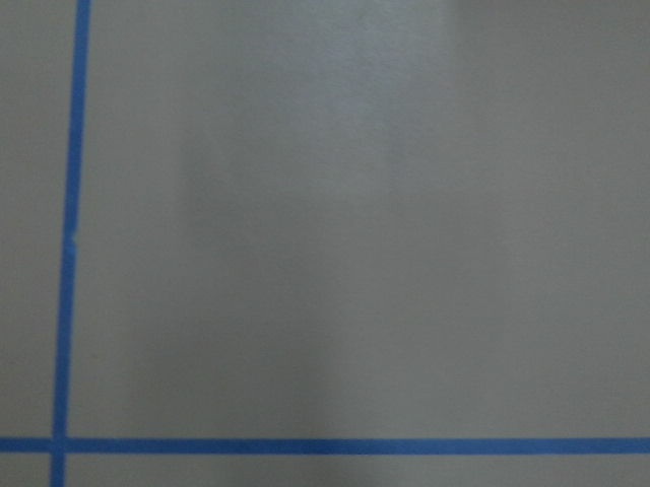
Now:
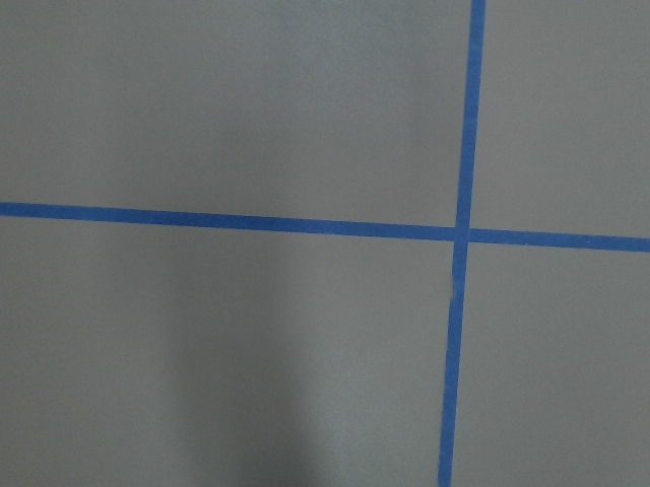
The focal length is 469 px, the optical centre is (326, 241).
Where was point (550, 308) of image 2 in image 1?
out of view
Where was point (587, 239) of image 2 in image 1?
out of view
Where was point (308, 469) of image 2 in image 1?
out of view
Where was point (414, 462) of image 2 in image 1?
out of view
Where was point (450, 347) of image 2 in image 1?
out of view
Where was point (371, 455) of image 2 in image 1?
out of view
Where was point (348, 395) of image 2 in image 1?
out of view
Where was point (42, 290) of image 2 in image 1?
out of view
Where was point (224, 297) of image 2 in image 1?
out of view
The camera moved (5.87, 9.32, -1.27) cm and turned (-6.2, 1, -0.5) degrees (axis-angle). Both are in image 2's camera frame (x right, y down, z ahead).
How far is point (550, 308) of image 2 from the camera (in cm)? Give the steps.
Match in image 1: out of view, so can't triangulate
Depth: about 33.5 cm
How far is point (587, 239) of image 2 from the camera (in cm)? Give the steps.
Match in image 1: out of view, so can't triangulate
Depth: about 33.3 cm
